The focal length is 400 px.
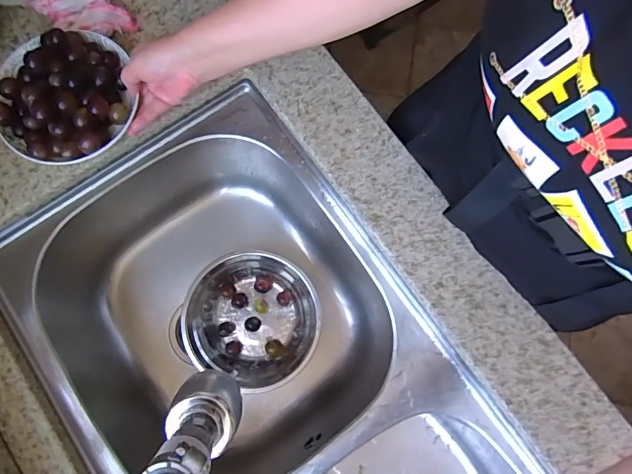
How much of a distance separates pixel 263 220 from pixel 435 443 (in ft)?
1.500

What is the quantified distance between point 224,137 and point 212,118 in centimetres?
3.0

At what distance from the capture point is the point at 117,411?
0.609 m

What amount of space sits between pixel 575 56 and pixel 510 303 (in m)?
0.342

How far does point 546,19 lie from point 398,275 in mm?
326

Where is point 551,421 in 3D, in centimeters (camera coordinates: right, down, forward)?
(26.1, 20.6, 47.2)

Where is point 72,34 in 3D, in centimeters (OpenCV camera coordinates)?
(-29.7, -24.6, 46.6)

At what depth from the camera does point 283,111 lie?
51.6cm

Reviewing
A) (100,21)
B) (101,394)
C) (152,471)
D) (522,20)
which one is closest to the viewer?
(152,471)

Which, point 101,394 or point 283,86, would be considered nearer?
point 283,86

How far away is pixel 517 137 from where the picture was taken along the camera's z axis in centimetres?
26.1

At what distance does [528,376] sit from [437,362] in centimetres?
9.7

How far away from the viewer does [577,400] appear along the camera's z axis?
1.573 ft

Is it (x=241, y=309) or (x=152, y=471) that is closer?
(x=152, y=471)

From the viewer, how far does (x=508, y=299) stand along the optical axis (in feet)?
1.627

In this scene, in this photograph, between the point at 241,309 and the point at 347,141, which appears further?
the point at 241,309

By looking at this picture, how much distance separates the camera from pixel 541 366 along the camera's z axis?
1.588ft

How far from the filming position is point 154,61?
41.6 cm

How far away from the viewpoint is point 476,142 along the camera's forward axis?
0.386 meters

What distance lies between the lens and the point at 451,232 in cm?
50.7

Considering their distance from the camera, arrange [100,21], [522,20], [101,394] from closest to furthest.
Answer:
[522,20] < [100,21] < [101,394]

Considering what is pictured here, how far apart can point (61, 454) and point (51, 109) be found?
38.3 cm

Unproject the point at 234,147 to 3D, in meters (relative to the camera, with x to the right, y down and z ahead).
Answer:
(-0.117, -0.128, 0.561)
